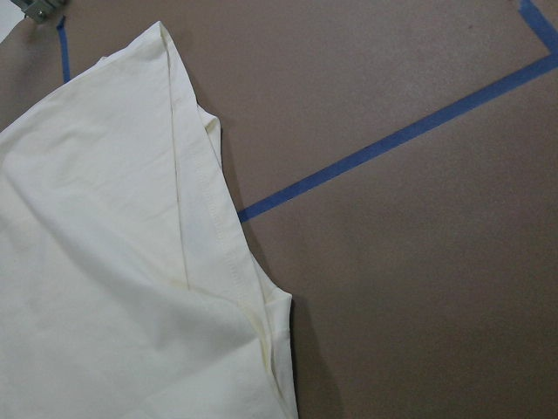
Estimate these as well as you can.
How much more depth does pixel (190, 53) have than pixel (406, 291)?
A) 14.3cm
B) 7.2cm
A

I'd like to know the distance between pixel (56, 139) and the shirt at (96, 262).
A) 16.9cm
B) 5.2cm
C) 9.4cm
A

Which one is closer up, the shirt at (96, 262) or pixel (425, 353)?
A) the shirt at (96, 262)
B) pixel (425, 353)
B

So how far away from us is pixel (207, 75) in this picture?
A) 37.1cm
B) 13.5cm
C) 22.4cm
A

